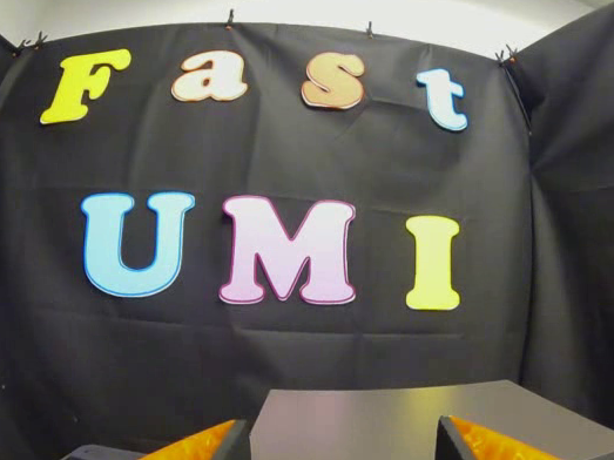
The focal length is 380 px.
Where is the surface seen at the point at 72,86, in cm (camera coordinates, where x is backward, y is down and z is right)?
(-97.3, -54.1, -74.8)

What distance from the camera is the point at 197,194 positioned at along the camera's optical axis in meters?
0.919

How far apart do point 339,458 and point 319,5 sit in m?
1.360

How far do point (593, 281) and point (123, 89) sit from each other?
140.1 centimetres

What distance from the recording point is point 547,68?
0.909 meters

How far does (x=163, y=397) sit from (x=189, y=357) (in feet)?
0.460

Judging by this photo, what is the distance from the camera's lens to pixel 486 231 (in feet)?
3.118

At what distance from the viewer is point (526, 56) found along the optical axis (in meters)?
0.991

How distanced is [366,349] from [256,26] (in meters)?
1.112

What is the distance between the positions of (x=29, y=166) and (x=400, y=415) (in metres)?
1.165

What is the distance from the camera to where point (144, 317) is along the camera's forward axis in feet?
2.776

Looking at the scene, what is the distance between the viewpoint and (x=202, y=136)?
0.952 m

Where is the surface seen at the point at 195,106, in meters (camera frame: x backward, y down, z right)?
(-0.969, -0.389, -0.305)

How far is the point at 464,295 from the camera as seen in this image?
91.7 cm

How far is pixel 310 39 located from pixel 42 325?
1181mm

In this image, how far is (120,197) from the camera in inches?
35.57

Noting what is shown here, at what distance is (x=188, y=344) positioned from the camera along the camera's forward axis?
84.2cm

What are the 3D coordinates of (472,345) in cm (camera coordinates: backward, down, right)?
(-89.3, 34.0, 42.9)

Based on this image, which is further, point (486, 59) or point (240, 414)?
point (486, 59)

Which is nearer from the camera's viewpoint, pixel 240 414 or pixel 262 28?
pixel 240 414
